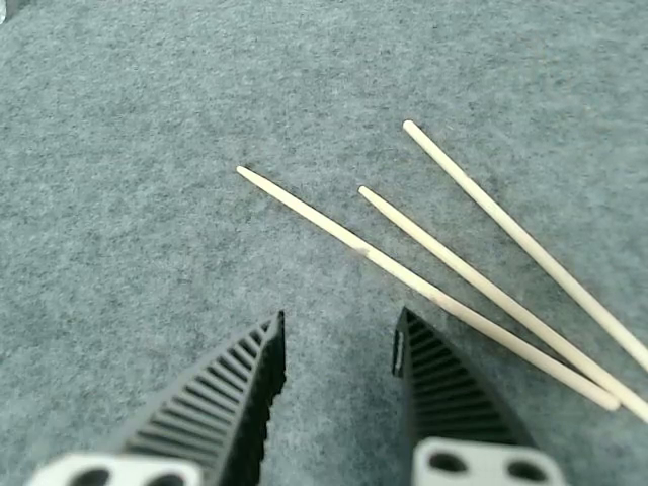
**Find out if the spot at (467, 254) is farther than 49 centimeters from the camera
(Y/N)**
N

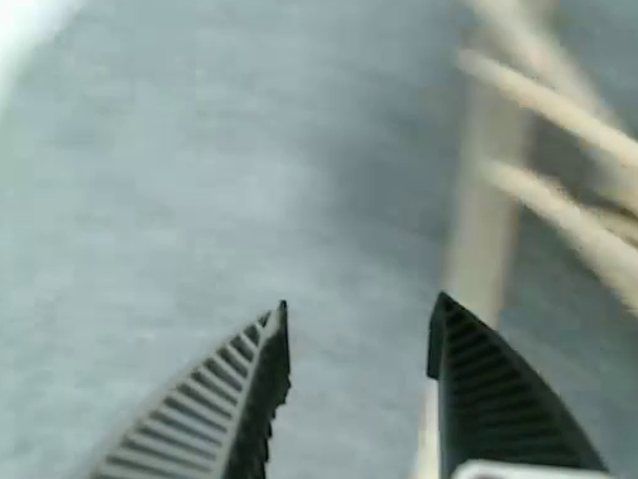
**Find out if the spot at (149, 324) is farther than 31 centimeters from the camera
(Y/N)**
N

